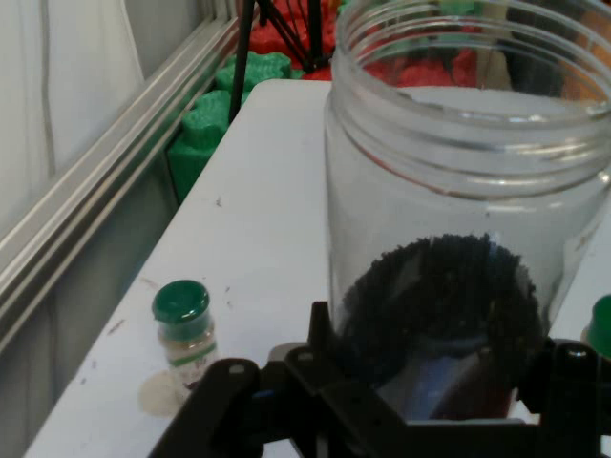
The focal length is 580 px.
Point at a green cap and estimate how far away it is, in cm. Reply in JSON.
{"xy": [181, 302], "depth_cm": 37.2}
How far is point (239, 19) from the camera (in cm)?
110.0
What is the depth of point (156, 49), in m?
0.940
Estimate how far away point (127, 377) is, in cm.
45.5
